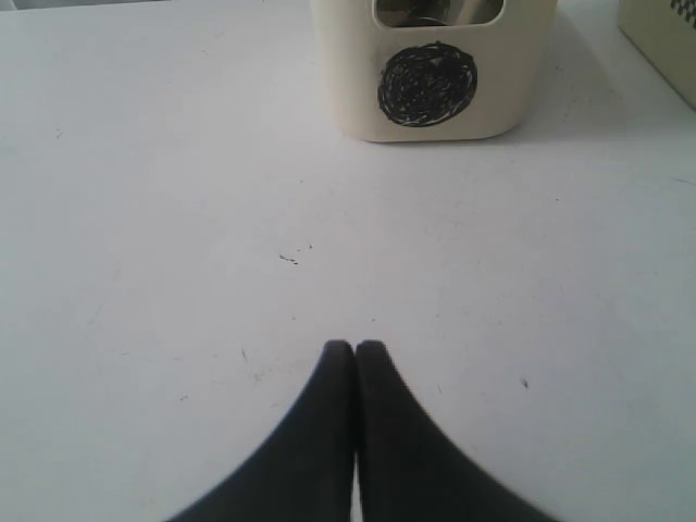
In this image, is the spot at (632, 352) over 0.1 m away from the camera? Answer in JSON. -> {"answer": true}
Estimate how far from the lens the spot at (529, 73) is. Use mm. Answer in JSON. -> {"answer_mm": 361}
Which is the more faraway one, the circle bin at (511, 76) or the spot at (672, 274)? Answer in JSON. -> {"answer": "circle bin at (511, 76)"}
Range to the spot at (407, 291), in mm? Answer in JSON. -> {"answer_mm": 296}
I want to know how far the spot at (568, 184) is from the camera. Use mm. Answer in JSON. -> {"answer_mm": 361}
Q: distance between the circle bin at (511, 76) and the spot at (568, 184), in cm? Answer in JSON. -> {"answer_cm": 8}
